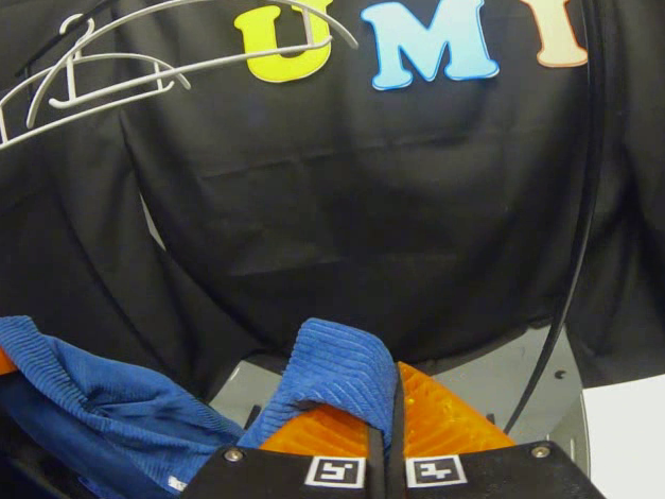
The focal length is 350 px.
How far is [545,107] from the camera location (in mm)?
706

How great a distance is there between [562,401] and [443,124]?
1.08 m

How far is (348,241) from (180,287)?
0.73m

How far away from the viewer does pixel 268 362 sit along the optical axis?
1.41 m

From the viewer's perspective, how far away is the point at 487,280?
1.02 m

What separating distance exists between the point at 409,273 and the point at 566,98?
2.500 ft

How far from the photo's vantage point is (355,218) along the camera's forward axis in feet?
3.24

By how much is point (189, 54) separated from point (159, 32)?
0.581ft

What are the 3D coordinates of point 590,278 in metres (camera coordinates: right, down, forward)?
(0.892, 0.148, 0.945)

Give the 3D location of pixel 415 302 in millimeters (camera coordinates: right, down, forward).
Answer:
(268, 201, 1091)

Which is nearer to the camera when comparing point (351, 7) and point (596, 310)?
point (351, 7)

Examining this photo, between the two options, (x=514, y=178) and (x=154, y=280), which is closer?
(x=514, y=178)

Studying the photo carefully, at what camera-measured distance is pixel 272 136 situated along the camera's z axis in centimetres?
93.0

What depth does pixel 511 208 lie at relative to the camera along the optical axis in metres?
0.86

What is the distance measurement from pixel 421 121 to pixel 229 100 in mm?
580

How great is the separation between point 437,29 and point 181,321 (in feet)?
4.85

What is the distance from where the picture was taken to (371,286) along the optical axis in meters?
1.09

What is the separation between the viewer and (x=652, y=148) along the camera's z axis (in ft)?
1.86

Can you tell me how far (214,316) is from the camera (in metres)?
1.34

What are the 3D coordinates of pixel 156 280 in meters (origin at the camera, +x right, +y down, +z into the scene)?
(-0.702, 0.157, 1.219)
